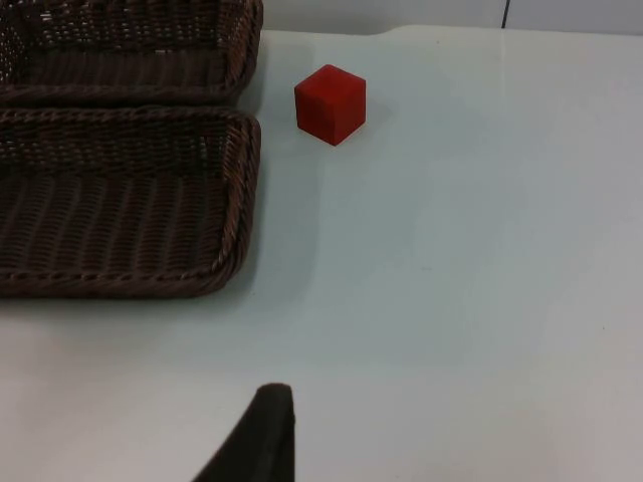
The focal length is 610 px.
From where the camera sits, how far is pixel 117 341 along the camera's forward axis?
1.500ft

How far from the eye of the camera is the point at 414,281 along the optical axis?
1.588 feet

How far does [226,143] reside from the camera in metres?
0.53

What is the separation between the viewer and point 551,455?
0.39m

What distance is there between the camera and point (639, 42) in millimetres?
691

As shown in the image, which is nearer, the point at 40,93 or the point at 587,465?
the point at 587,465

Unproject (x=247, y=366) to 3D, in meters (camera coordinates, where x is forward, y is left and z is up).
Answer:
(0.440, 0.052, -0.077)

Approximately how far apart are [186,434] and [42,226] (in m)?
0.23

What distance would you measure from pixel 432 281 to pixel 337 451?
6.21 inches

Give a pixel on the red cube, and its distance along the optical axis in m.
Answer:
(331,104), 0.559 m

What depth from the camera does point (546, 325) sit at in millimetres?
454

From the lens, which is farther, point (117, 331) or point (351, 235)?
point (351, 235)

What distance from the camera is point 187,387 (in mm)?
431

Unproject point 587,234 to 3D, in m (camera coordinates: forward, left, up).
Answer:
(0.510, -0.220, 0.020)

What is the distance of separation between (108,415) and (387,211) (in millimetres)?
276

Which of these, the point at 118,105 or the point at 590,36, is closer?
the point at 118,105

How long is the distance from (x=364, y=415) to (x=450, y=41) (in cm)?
47.4

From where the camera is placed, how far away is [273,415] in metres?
0.10
